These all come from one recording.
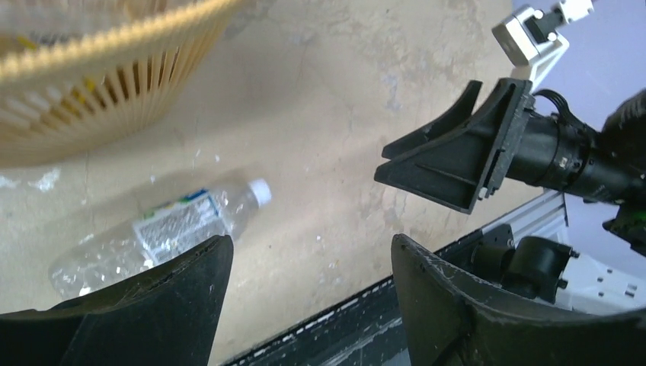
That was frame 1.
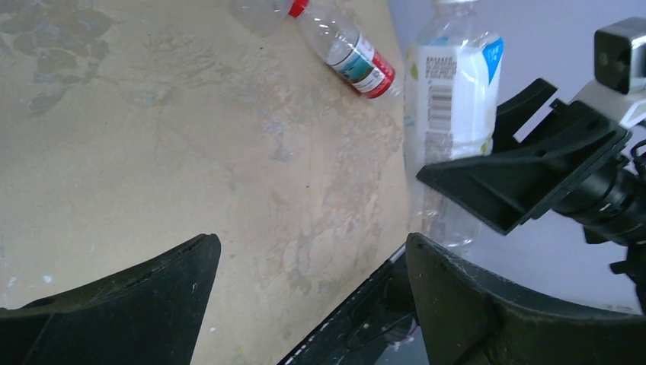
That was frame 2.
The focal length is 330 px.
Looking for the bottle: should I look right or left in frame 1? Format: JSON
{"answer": "left"}
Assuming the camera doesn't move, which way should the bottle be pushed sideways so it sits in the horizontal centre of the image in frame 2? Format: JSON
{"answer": "left"}
